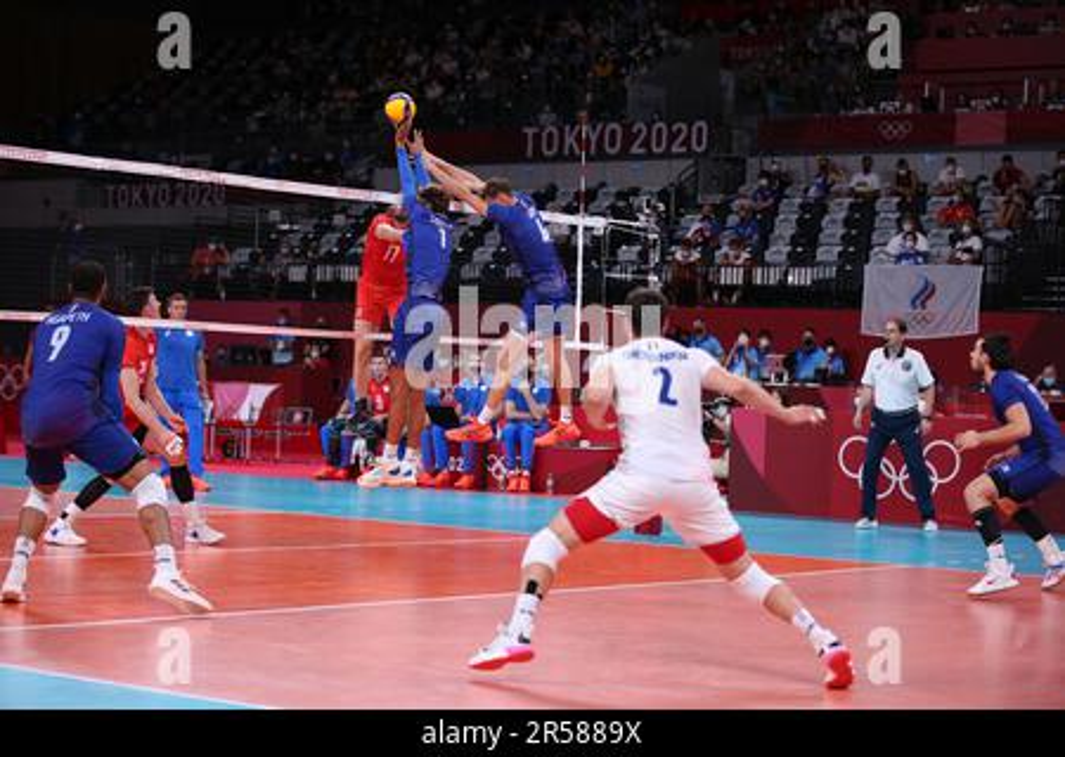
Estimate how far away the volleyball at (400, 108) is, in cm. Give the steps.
Endpoints: (397, 92), (397, 125)
Real size ~ 24.3 cm
Size in the image = 125 - 92 = 33 px
Focal length ~ 1770 px
Distance = focal length * real size / size in the image = 1770 * 24.3 / 33 = 1303.4 cm
